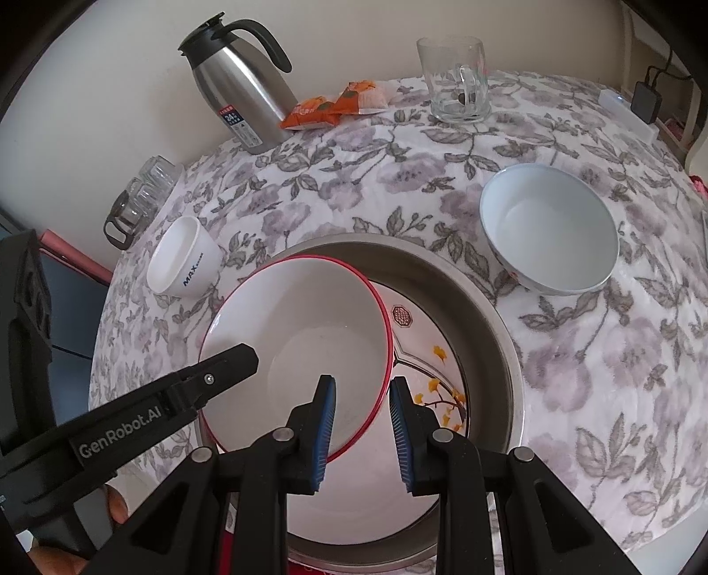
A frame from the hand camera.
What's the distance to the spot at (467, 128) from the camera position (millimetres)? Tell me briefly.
From the lens, the spot at (467, 128) is about 260 mm away.
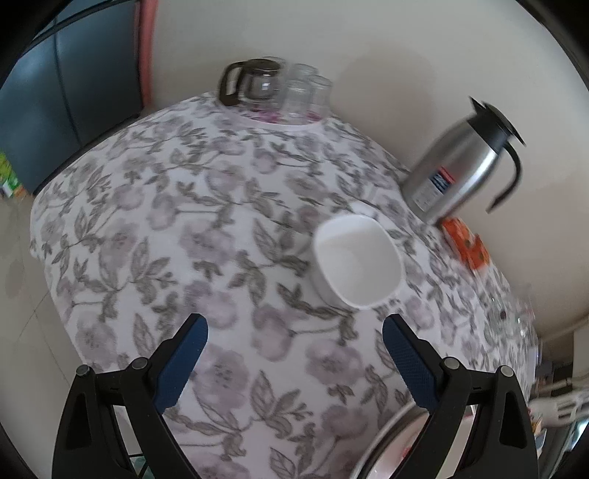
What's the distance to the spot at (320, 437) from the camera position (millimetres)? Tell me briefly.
From the lens, the spot at (320, 437) is about 196 mm away.
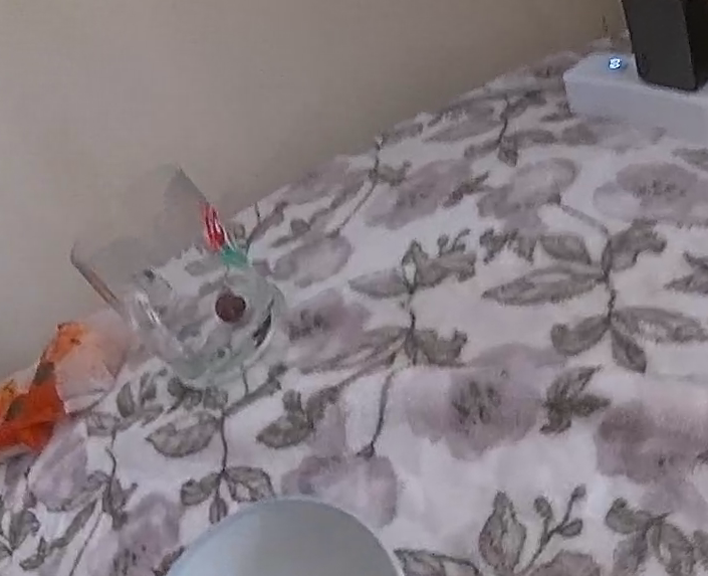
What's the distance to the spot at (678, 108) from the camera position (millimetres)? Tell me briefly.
From the lens, the spot at (678, 108) is about 327 mm away.
